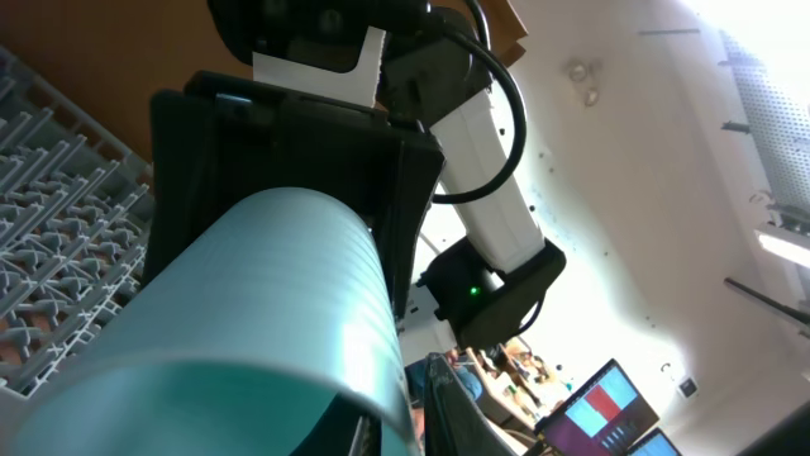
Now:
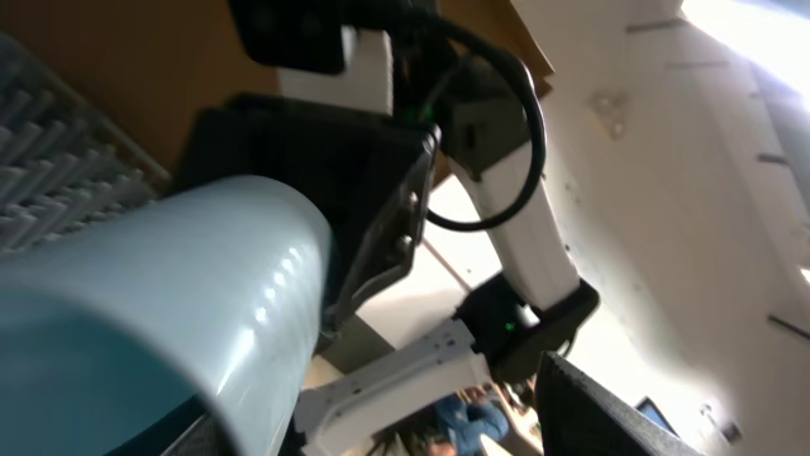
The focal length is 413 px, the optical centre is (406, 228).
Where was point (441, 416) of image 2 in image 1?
[417, 382]
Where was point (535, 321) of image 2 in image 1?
[500, 284]
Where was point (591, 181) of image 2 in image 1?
[564, 150]
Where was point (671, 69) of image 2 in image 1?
[644, 35]
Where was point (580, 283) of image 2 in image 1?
[545, 242]
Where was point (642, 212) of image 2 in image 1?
[613, 180]
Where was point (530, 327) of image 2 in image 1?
[495, 291]
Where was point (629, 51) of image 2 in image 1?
[604, 16]
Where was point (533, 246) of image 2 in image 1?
[498, 208]
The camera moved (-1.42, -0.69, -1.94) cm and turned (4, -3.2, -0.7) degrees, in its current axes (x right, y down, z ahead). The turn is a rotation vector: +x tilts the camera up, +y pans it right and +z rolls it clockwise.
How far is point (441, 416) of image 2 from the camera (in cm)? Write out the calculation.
In image 1: (417, 382)
Lens distortion: small
Corrected for the turn = (417, 382) rotated by (-4, 3.2, 0.7) degrees = (439, 417)
Disparity in x = 439 - 441 = -2 px, too small to triangulate
Estimated depth ≈ 243.9 cm
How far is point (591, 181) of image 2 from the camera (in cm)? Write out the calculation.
In image 1: (564, 150)
Lens distortion: small
Corrected for the turn = (564, 150) rotated by (-4, 3.2, 0.7) degrees = (590, 180)
Disparity in x = 590 - 591 = -1 px, too small to triangulate
Estimated depth ≈ 269.3 cm
